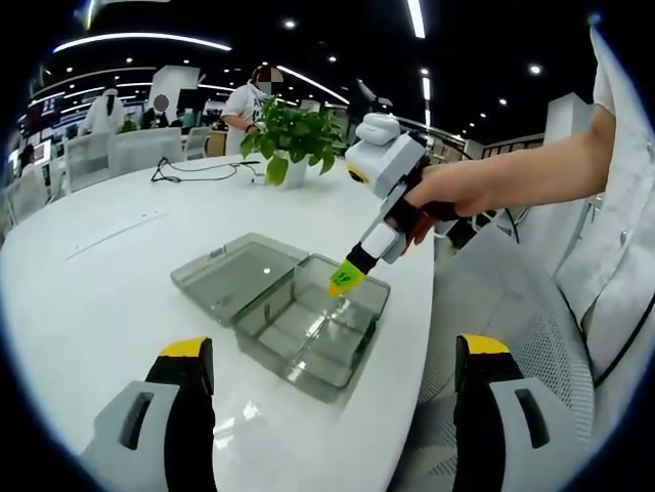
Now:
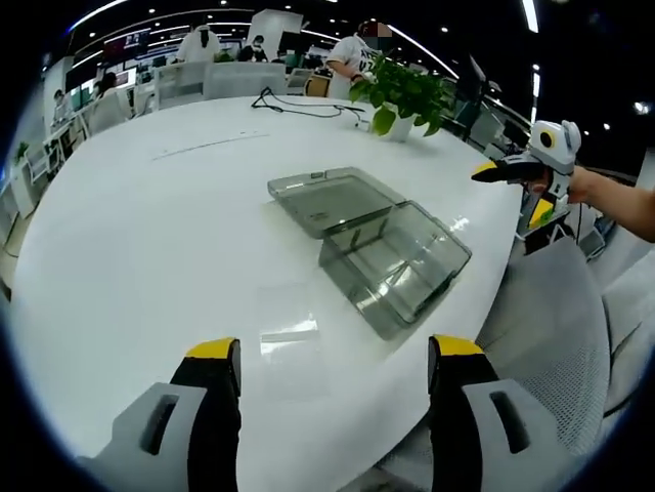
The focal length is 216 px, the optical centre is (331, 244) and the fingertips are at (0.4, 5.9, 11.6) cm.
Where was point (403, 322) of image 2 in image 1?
[336, 387]
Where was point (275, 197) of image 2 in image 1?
[180, 288]
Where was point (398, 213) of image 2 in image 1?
[303, 273]
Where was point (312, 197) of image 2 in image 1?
[216, 278]
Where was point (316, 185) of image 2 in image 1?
[218, 263]
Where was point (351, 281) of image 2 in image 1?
[273, 360]
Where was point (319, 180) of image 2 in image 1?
[220, 257]
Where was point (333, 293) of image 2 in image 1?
[262, 374]
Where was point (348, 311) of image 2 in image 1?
[282, 386]
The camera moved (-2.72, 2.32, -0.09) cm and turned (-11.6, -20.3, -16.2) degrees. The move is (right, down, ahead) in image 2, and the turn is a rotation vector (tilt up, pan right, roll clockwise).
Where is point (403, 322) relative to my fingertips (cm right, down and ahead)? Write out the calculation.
In image 1: (336, 387)
Lens distortion: too large to triangulate
Depth ≈ 15.2 cm
Right of the camera ≈ 5.5 cm
Down from the camera ≈ 6.0 cm
Offset = (right, down, depth) − fingertips = (5.5, 6.0, 15.2) − (0.4, 5.9, 11.6) = (5.1, 0.1, 3.6) cm
Is that point where the fingertips would close? no
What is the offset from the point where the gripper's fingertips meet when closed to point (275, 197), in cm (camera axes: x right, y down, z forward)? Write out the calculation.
In image 1: (180, 288)
Lens distortion: too large to triangulate
Depth ≈ 25.5 cm
Right of the camera ≈ -6.9 cm
Down from the camera ≈ -5.8 cm
Offset = (right, down, depth) − fingertips = (-6.9, -5.8, 25.5) − (0.4, 5.9, 11.6) = (-7.3, -11.7, 13.9) cm
Is that point where the fingertips would close? no
